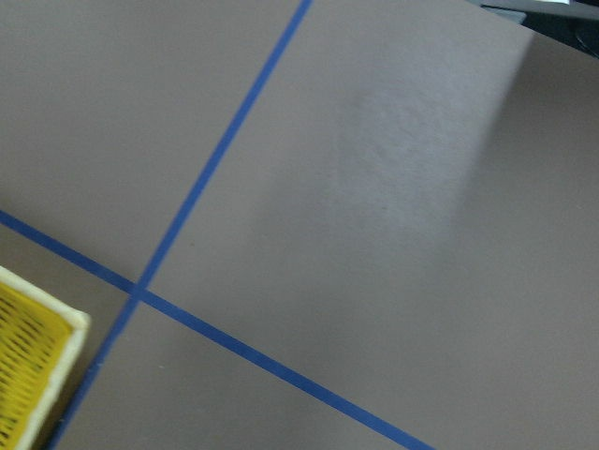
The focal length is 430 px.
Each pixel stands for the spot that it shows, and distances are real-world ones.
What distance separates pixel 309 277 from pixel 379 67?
21.6 cm

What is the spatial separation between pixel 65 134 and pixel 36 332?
0.177m

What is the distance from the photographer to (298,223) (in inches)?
15.11

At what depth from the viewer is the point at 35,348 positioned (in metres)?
0.346

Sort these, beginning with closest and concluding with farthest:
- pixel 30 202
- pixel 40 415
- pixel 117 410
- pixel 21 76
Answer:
1. pixel 40 415
2. pixel 117 410
3. pixel 30 202
4. pixel 21 76

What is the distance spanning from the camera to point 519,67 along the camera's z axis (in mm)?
424

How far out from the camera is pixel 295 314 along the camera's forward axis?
0.366 m

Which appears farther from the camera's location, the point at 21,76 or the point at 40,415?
the point at 21,76

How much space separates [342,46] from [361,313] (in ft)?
0.844

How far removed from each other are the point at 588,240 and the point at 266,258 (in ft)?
0.946

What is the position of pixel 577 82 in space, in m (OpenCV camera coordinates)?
(0.273, -0.137, 0.421)

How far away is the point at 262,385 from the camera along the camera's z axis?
1.156 ft

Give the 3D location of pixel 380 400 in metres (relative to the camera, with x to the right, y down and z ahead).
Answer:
(0.066, 0.144, 0.352)

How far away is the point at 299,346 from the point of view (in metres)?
0.360

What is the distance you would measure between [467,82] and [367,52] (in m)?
0.101

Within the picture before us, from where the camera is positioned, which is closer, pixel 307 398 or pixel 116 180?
pixel 307 398

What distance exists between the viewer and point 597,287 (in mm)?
377

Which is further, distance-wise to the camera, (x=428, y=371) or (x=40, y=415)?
(x=428, y=371)

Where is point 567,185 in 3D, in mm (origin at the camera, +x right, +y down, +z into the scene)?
(247, -35, 397)

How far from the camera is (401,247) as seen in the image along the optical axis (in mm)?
381

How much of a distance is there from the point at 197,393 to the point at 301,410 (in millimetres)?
86

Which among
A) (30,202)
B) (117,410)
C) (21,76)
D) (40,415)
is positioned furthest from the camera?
(21,76)

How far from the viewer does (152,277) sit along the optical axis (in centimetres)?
37.1
